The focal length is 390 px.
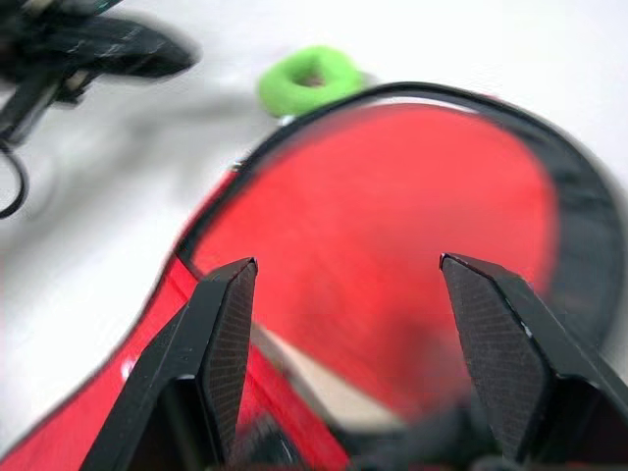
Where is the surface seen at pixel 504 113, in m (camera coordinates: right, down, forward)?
(0.103, -0.064, 0.201)

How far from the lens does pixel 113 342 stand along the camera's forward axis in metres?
0.198

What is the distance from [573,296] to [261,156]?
0.540 feet

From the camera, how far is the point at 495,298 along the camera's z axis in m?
0.076

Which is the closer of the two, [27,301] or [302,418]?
[302,418]

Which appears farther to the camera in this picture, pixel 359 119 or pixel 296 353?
pixel 359 119

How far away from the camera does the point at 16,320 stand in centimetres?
22.3

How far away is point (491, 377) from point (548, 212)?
0.112m

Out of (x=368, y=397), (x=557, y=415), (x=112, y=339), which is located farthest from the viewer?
(x=112, y=339)

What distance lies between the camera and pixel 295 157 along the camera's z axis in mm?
220

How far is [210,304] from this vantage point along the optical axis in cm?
7.4

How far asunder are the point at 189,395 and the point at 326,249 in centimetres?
12.5

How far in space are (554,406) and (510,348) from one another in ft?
0.038

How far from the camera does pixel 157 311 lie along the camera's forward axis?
182 millimetres

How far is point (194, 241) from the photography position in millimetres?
204

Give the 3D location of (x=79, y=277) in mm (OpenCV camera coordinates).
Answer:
(-137, 25, 230)

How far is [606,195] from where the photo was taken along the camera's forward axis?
158mm

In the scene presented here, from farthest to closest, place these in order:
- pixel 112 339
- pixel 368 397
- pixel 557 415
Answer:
pixel 112 339
pixel 368 397
pixel 557 415

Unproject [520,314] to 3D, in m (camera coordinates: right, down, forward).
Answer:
(0.038, 0.014, 0.069)

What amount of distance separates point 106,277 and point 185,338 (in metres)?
0.185

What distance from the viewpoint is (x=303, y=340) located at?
162 millimetres

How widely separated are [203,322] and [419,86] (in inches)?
7.97
